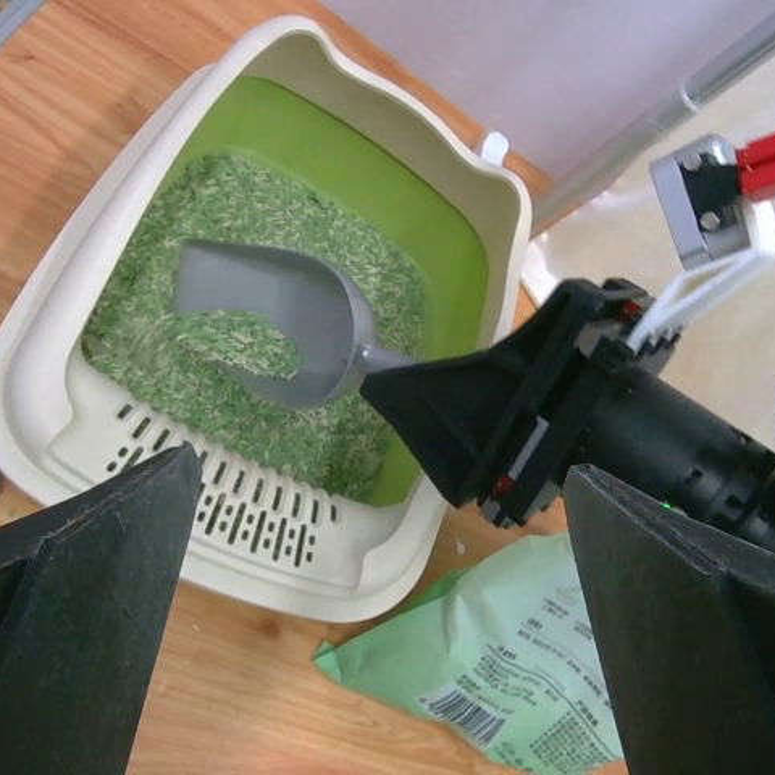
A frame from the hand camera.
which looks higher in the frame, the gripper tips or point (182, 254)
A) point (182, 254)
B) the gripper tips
A) point (182, 254)
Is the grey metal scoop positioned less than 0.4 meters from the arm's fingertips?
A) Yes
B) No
A) Yes
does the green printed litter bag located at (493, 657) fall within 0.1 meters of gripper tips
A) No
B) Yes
A) No
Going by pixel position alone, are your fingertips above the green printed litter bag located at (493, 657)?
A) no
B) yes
B) yes
